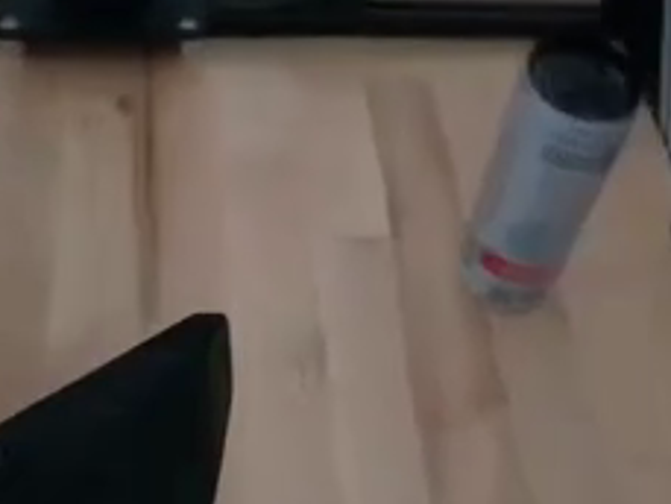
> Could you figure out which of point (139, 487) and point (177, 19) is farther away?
point (177, 19)
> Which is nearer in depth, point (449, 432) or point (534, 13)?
point (449, 432)
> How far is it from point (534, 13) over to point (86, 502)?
63.7 centimeters
